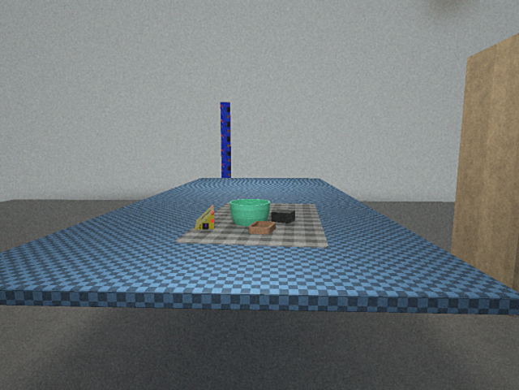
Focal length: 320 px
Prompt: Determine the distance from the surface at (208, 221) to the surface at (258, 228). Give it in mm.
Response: 140 mm.

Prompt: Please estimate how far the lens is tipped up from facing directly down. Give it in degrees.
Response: 82 deg.

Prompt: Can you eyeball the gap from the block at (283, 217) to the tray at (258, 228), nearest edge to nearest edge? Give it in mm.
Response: 62 mm.

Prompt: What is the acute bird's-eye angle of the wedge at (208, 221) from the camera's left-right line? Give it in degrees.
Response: 81 deg.

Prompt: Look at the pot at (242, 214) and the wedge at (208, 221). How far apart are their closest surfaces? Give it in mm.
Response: 45 mm.

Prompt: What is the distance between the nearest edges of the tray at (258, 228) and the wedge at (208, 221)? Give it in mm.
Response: 96 mm.

